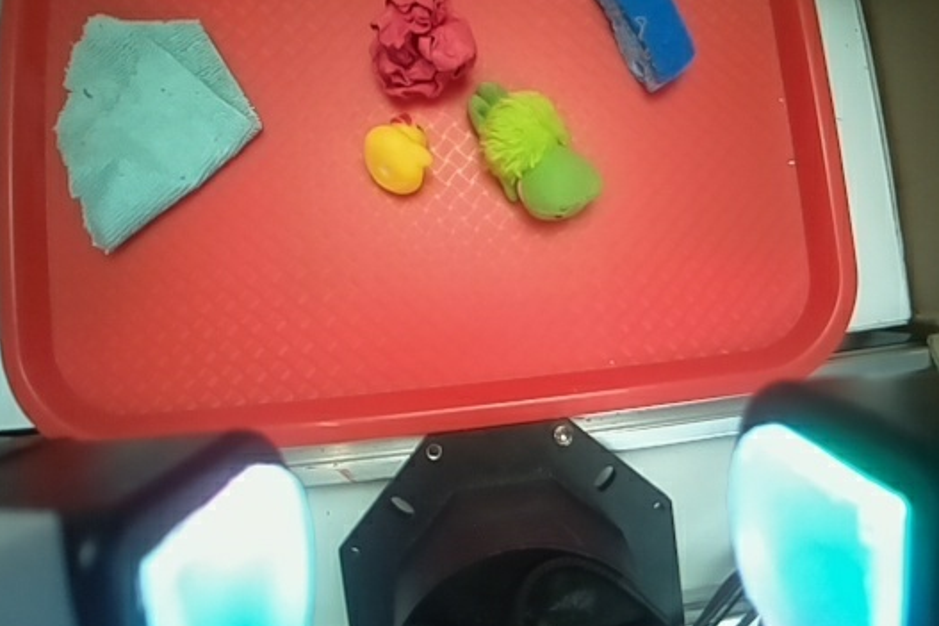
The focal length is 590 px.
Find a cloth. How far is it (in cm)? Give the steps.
Pixel: (146, 122)
Endpoints: (63, 157), (223, 59)
Apparent span = √((223 - 63)² + (157 - 59)²) = 188 px
Actual span ≈ 8.6 cm
Depth = focal length · actual span / apparent span = 590 · 8.6 / 188 = 27.0 cm
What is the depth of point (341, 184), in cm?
27.1
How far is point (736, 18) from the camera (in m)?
0.298
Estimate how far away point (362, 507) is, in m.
0.260
